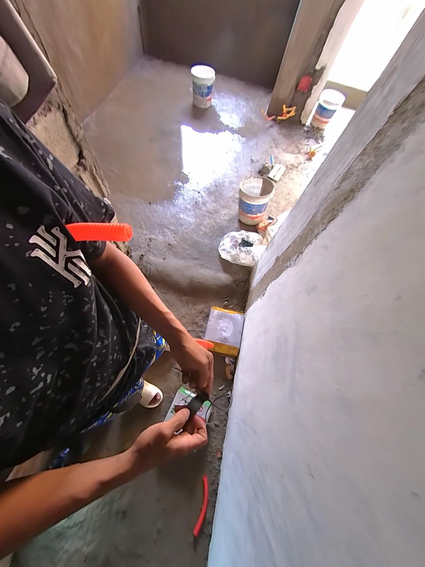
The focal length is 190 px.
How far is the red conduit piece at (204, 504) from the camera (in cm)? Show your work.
Edges: (206, 476), (195, 538)
Real size: about 35.0 cm
Size in the image = sqrt((206 - 195)^2 + (538 - 476)^2) = 63 px
Distance from the camera = focal length * real size / size in the image = 190 * 35.0 / 63 = 105.6 cm
